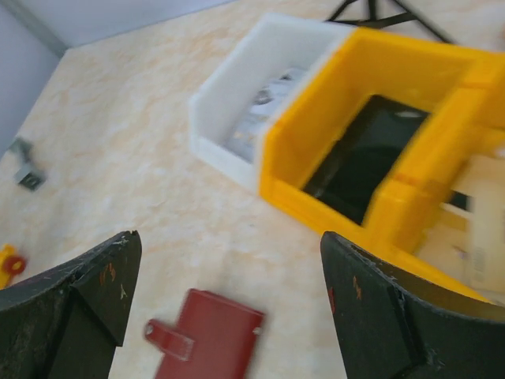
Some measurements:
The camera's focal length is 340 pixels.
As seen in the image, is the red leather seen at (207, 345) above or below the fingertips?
below
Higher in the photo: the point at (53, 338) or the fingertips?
the fingertips
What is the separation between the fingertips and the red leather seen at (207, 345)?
187 millimeters
